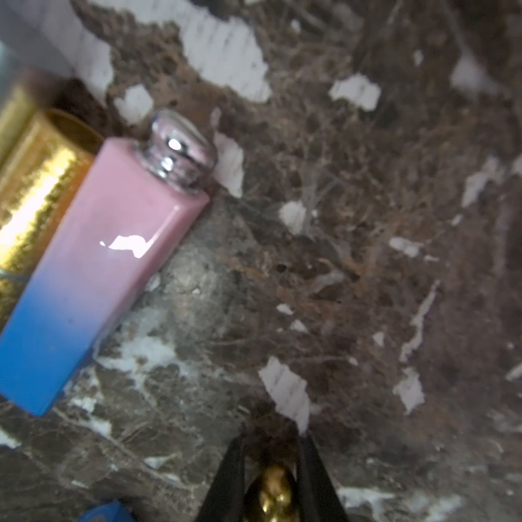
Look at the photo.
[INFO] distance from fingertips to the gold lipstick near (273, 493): 1.6 cm
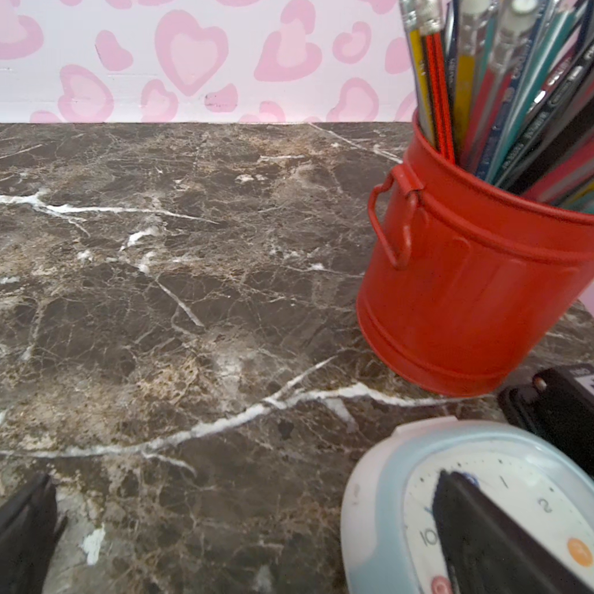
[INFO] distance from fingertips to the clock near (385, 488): 7.6 cm
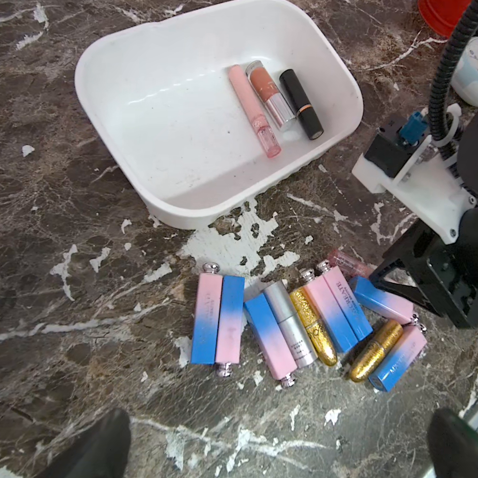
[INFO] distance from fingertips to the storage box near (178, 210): 17.8 cm
